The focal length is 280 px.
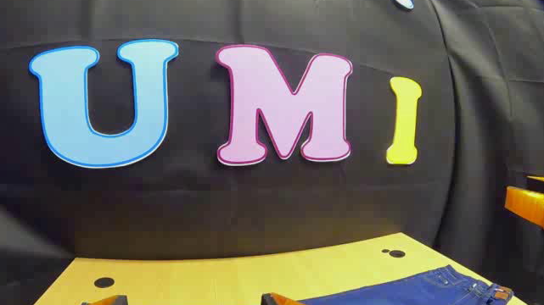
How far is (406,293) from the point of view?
52.3cm

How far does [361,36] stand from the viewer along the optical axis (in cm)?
61.2

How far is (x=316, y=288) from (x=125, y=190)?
1.668ft

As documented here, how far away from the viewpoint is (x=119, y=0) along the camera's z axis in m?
0.41

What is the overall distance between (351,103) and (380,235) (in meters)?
0.48

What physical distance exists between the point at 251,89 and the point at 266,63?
7.0 cm

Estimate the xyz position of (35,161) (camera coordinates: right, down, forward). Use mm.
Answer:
(-494, 10, 414)

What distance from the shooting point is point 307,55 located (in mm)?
567

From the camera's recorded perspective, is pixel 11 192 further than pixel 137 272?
No

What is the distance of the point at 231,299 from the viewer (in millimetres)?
500

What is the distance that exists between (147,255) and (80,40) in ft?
1.96

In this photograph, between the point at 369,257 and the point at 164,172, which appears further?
the point at 369,257

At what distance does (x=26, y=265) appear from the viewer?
42.9 cm

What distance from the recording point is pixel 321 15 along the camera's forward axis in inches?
22.15

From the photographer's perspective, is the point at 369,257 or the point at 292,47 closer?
the point at 292,47

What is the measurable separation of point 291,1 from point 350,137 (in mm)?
381

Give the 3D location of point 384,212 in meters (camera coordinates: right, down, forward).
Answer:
(0.353, 0.190, 0.761)

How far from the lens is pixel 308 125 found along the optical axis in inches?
23.55

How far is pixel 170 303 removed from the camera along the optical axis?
1.500ft

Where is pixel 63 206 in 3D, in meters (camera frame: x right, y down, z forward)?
(-0.465, 0.135, 0.469)

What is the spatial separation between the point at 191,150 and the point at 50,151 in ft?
1.00
